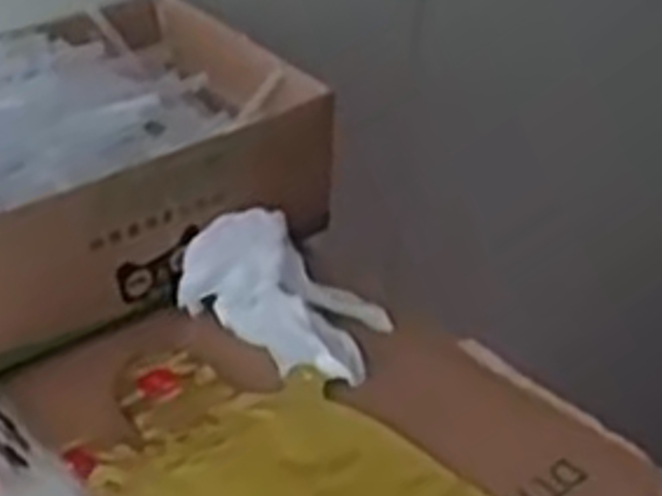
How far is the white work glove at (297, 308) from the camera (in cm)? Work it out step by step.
Opposite edges: (183, 255), (366, 375)
True span ≈ 8.7 cm
Apparent span = √((366 - 183)² + (375 - 255)²) = 219 px
Focal length ≈ 1480 px
Distance = focal length · true span / apparent span = 1480 · 8.7 / 219 = 58.8 cm
